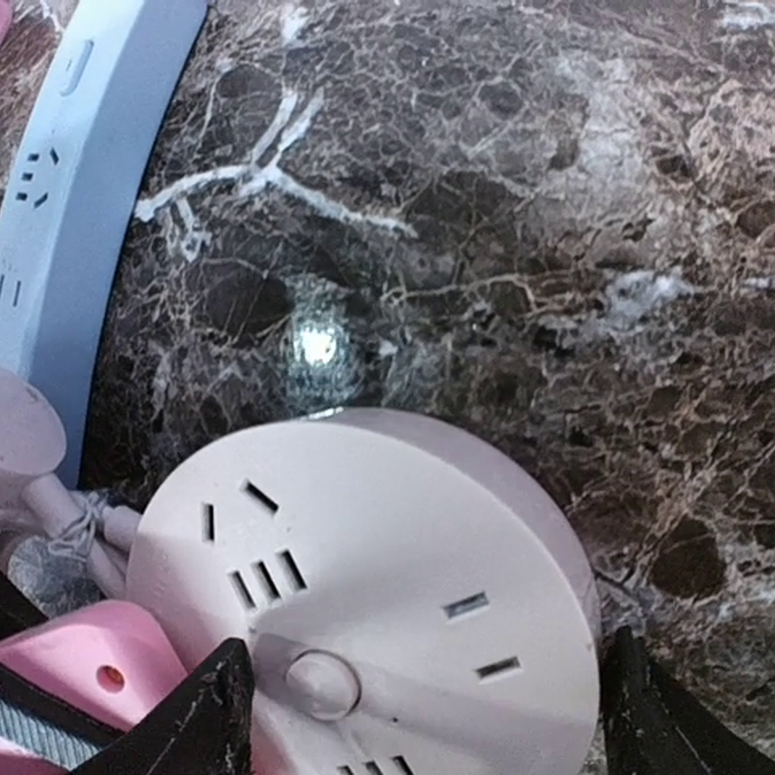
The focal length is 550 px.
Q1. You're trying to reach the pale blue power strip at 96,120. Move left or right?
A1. Left.

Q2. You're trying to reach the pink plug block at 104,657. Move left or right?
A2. Left.

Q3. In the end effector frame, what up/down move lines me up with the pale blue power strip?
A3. 10.1 cm up.

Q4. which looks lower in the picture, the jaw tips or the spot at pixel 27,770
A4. The spot at pixel 27,770.

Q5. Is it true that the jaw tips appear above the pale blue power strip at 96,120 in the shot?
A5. No.

